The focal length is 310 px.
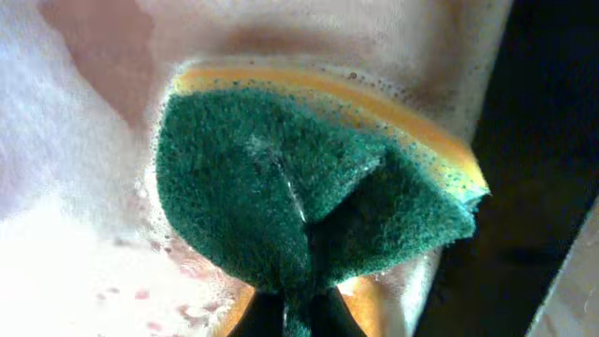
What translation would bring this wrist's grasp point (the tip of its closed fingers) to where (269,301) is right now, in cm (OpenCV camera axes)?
(-0.6, -0.4, -2.8)

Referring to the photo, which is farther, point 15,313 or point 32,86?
point 15,313

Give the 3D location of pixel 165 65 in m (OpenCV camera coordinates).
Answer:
(-0.034, -0.026, 0.075)

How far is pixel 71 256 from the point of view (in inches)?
3.54

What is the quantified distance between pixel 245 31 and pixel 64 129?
0.053 meters

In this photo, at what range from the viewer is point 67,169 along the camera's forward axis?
0.081 m

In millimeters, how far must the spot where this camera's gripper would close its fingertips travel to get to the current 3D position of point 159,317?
51

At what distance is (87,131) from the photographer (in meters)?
0.078

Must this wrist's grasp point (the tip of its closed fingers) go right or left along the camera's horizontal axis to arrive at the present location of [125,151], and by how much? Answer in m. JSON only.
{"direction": "left", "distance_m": 0.046}

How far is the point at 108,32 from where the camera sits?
0.071 metres

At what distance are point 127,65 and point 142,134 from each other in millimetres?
17

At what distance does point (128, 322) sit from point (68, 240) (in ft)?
0.115

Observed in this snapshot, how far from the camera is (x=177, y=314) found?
0.103 meters

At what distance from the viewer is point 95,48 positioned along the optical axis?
0.234 ft

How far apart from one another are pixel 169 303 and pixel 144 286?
0.010 m

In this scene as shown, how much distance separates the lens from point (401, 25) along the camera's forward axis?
0.078 m

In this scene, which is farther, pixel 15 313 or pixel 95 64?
pixel 15 313

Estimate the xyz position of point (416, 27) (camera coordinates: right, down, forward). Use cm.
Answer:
(3.0, -3.7, 7.9)

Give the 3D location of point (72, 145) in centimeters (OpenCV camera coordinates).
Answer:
(-6.0, -0.6, 7.9)

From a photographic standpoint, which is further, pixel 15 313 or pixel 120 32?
pixel 15 313

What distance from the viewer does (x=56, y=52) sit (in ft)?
0.232

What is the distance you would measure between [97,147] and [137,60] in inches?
1.01

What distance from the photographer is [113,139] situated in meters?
0.079
